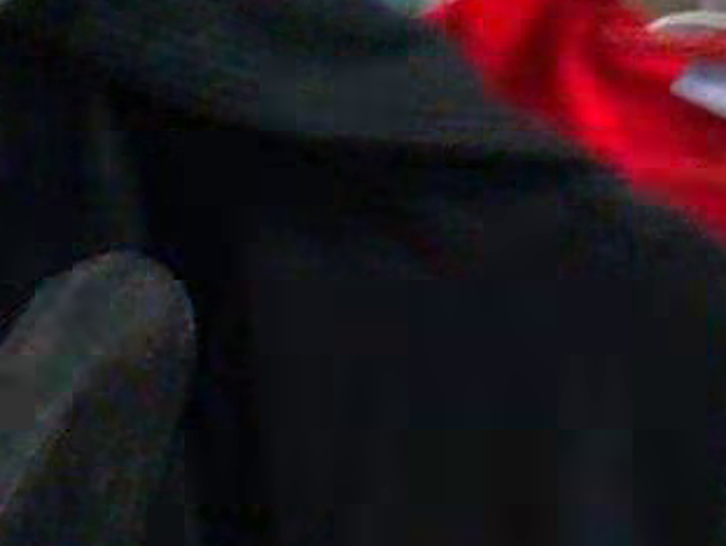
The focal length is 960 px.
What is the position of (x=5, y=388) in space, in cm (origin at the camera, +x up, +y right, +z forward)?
(-0.9, -2.8, 7.5)

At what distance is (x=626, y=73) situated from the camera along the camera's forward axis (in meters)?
0.293

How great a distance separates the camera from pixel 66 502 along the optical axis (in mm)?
72

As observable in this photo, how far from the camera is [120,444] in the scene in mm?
82

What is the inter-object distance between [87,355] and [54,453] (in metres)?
0.011

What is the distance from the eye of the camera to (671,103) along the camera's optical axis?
281 millimetres

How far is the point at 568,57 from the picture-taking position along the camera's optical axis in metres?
0.305

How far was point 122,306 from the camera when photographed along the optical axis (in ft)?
0.291

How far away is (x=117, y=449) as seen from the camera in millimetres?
82

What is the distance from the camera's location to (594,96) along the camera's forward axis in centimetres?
29.6

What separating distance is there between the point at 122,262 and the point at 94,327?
0.014m

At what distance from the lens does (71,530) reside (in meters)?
0.072

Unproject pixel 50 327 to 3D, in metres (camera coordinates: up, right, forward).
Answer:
(-0.005, -0.027, 0.083)

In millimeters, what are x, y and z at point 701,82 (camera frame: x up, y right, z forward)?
(57, 102, 276)
